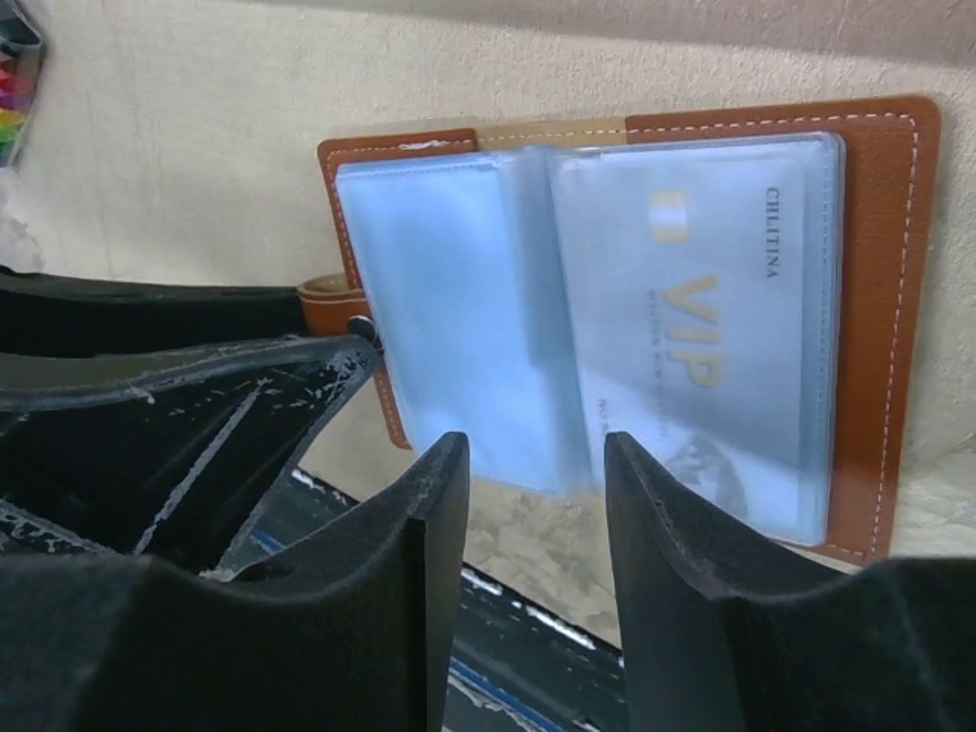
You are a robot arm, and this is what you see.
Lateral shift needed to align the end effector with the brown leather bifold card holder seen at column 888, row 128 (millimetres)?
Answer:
Right by 62 mm
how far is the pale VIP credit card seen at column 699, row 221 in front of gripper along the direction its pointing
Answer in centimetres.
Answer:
About 2.7 cm
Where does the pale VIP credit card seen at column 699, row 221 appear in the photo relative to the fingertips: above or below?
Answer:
Above
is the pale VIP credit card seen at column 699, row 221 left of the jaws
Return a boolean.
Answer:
False
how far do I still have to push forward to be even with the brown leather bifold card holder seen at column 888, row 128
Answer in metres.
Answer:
About 0.025 m
